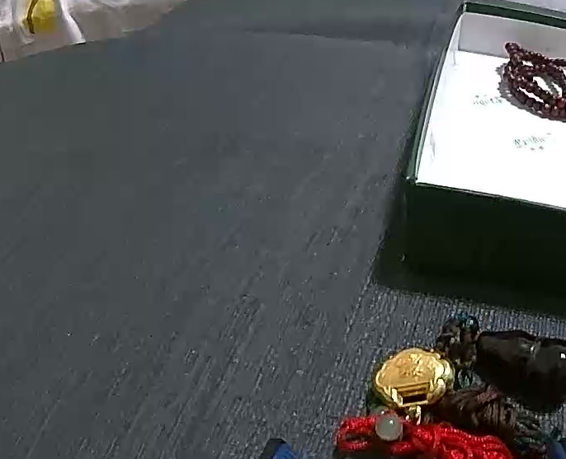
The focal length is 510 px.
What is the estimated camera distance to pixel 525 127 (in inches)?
8.97

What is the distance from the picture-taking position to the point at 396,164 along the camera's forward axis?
0.697ft

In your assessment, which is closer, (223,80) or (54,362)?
(54,362)

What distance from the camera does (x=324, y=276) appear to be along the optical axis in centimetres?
16.8

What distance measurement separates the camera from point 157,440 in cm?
13.1

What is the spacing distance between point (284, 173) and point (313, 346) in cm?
8.9

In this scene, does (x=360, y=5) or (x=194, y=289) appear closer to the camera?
(x=194, y=289)

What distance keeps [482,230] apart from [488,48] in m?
0.203

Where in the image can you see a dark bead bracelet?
(541, 71)

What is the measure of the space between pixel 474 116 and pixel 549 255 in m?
0.118

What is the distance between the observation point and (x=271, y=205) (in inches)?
7.86

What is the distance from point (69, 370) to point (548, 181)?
0.650 ft

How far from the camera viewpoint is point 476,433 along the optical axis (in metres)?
0.114

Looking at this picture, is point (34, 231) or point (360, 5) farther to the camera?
point (360, 5)

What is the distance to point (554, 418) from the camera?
0.118 meters

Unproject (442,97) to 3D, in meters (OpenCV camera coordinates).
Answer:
(0.074, -0.067, 0.236)

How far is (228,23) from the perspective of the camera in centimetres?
41.3

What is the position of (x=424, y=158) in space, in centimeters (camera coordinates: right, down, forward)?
(4.9, -2.6, 17.7)
